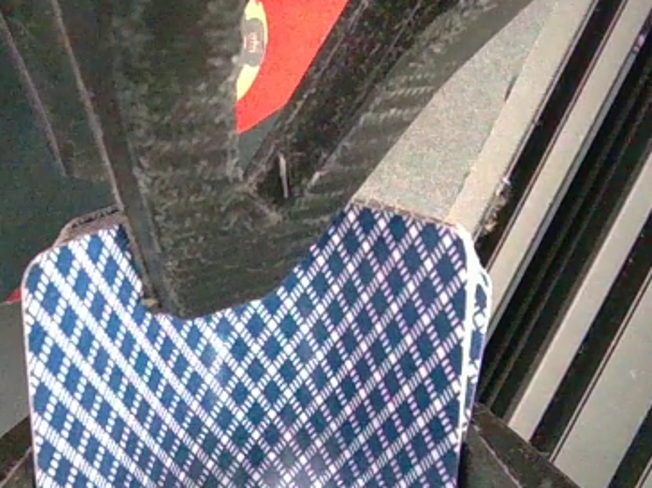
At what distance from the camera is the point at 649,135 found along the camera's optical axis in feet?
0.670

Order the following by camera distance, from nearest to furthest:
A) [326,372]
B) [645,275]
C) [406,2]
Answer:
1. [406,2]
2. [326,372]
3. [645,275]

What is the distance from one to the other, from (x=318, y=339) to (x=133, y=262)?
0.024m

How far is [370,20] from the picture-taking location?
0.068 metres

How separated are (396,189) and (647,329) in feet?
0.286

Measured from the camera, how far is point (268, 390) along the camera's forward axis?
0.290ft

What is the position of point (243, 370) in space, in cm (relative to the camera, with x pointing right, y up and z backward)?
(-1.0, -1.5, -8.7)

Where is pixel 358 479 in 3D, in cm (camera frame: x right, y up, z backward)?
(0.4, -2.9, -8.9)

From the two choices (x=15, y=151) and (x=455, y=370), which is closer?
(x=455, y=370)

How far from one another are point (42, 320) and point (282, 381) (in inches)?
1.17

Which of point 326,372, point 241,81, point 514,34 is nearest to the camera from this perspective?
point 326,372

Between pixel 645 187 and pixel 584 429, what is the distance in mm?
73

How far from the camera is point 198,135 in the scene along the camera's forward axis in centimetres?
5.7

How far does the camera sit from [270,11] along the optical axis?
172 mm

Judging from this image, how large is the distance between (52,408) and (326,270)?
3.5 centimetres

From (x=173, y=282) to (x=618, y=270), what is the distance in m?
0.170

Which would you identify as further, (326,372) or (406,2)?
(326,372)

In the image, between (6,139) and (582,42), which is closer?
(6,139)

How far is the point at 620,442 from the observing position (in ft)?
0.723

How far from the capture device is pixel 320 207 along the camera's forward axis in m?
0.076

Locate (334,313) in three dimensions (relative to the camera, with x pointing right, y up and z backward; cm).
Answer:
(0.1, -0.8, -8.6)

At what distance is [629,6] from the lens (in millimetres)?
197

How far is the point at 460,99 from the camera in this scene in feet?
0.623
